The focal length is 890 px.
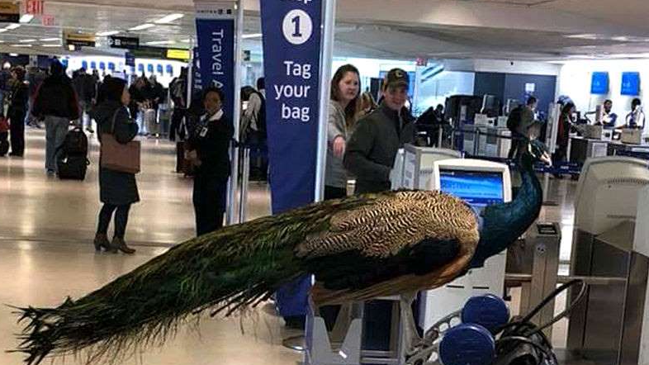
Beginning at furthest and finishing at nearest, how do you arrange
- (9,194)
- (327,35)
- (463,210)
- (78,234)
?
1. (9,194)
2. (78,234)
3. (327,35)
4. (463,210)

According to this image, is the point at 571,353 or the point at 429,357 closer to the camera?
the point at 429,357

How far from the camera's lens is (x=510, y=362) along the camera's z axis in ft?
7.46

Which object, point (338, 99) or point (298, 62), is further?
point (338, 99)

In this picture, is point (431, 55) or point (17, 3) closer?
point (17, 3)

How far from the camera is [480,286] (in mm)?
4650

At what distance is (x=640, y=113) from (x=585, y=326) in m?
15.4

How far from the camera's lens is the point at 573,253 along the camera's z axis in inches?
212

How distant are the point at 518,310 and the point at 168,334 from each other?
458cm

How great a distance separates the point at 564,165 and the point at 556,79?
20485 mm

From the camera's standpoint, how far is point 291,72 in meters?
4.98

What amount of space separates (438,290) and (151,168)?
11339 millimetres

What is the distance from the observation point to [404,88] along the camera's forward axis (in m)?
5.22

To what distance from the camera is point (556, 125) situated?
15438 millimetres

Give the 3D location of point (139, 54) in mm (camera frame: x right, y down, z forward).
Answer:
(-5241, -3646, 25430)

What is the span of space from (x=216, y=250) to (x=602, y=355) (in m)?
3.35

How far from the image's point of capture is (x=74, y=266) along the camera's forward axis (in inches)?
296

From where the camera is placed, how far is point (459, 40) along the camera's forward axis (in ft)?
60.0

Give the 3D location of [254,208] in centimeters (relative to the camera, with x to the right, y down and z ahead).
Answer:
(-87, 32, 1114)

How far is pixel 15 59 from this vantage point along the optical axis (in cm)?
4342

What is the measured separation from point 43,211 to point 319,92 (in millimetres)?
6005

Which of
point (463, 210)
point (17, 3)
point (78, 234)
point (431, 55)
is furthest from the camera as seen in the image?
point (431, 55)

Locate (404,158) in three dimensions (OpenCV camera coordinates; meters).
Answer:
(0.46, -0.14, 5.17)
